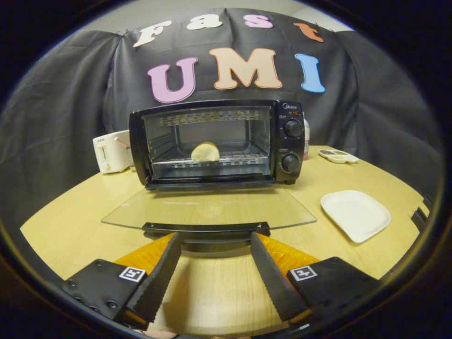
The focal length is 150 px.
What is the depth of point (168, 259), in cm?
10.0
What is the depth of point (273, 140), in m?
0.28
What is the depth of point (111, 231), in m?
0.21
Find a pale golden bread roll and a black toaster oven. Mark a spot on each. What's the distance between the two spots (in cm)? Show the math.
Pale golden bread roll: pixel (206, 153), depth ≈ 29.2 cm
Black toaster oven: pixel (256, 166), depth ≈ 32.0 cm
Gap in the image plane ≈ 10.6 cm
Depth gap = 32.0 - 29.2 = 2.8 cm
Straight-line distance = √(gap in the image plane² + depth gap²) = √(10.6² + 2.8²) = 11.0 cm
